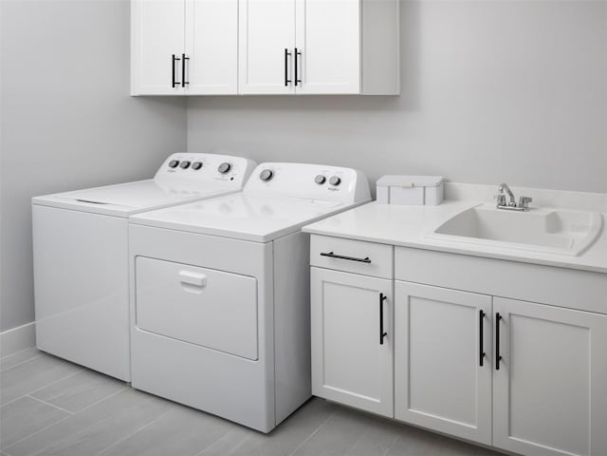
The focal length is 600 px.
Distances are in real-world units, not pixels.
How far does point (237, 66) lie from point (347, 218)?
1.01 meters

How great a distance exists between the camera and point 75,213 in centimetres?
262

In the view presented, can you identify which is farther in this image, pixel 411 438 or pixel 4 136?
pixel 4 136

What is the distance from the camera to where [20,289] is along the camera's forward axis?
2879 mm

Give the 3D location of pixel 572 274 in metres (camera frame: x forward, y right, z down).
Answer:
(1.73, 0.78, 0.13)

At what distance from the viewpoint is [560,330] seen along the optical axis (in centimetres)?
179

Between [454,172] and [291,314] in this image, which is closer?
[291,314]

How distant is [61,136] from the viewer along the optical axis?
2906 millimetres

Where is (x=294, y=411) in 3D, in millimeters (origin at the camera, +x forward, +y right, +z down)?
(2363, -36, 724)

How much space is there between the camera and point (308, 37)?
8.55 feet

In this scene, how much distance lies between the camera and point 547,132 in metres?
2.45

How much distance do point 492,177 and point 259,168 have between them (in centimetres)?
112

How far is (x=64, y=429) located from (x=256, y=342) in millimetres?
806

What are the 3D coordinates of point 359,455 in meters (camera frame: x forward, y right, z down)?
(2.07, 0.20, 0.79)

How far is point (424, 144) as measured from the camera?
2.74 meters

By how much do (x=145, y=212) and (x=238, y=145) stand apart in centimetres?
97

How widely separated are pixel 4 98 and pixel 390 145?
5.77 feet

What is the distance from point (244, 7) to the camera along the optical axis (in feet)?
9.12

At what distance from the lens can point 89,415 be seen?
7.68 ft

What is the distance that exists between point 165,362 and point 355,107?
1465mm
